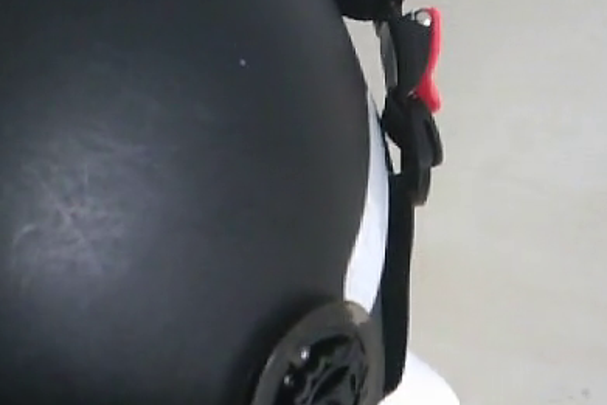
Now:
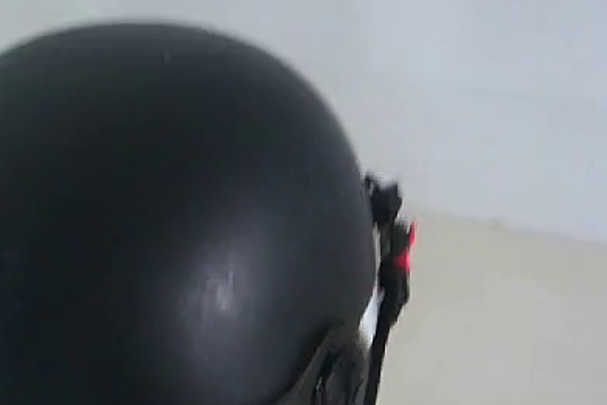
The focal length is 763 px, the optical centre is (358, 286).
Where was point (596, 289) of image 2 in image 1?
out of view
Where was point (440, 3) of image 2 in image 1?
out of view
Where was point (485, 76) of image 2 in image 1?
out of view
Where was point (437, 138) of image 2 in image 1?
out of view
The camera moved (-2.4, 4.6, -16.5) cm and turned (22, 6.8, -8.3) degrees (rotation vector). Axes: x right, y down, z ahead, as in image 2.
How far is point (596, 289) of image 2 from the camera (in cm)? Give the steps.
Same point in image 1: out of view, so can't triangulate
Depth ≈ 73.5 cm
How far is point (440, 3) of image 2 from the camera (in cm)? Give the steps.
Same point in image 1: out of view, so can't triangulate
Depth ≈ 66.4 cm
